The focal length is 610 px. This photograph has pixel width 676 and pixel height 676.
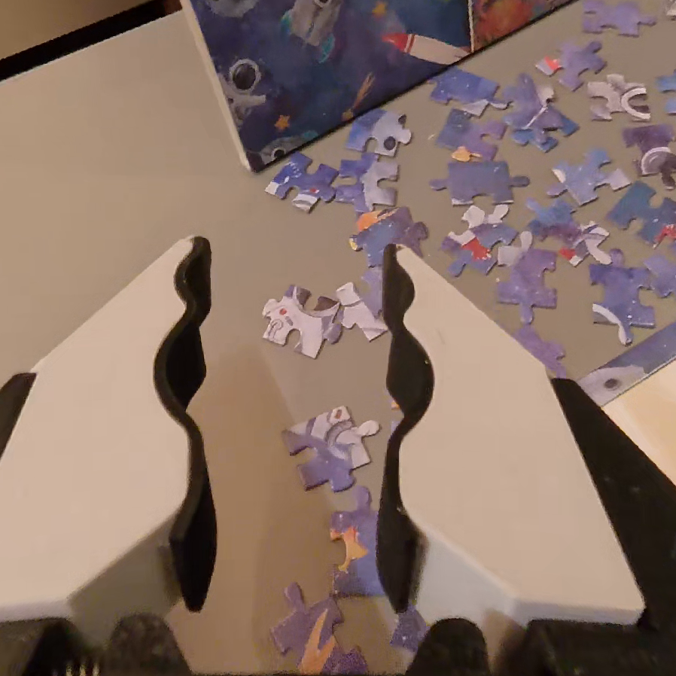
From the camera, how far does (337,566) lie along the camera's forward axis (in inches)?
9.72

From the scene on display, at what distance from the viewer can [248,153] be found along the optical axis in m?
0.309

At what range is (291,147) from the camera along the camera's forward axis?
0.323 m

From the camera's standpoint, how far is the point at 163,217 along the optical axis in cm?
31.2

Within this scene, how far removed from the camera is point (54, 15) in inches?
14.65

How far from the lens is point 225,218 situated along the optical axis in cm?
31.2

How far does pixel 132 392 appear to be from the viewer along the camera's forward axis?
0.089 m

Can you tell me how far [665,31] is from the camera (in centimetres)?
35.9
